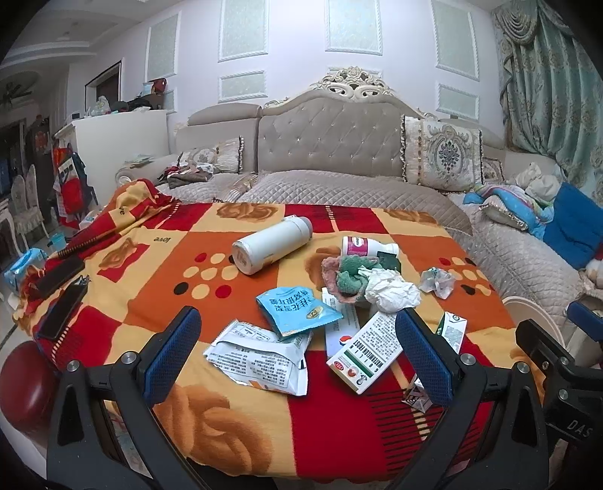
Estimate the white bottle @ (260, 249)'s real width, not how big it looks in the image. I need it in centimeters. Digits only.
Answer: 6
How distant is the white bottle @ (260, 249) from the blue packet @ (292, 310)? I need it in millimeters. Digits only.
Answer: 136
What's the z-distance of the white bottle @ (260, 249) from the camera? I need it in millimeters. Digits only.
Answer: 387
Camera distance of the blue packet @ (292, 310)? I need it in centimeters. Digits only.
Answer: 29
